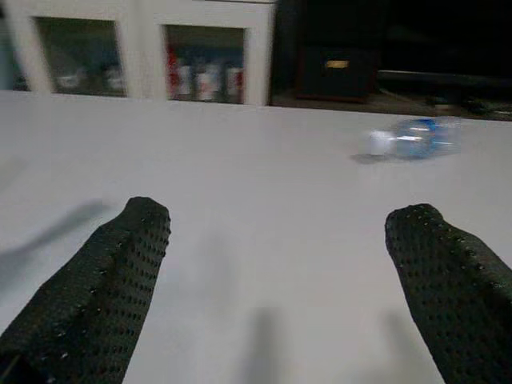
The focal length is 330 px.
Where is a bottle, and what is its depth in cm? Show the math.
Position in the image: (420, 138)
Endpoints: (412, 120), (415, 157)
Size in pixels = √((415 - 412)² + (157 - 120)²) = 37 px
Real size ≈ 4.8 cm
Distance from the camera = focal length · real size / size in pixels = 330 · 4.8 / 37 = 42.8 cm
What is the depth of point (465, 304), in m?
0.068
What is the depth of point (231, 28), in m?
0.914
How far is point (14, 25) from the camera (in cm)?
91.7
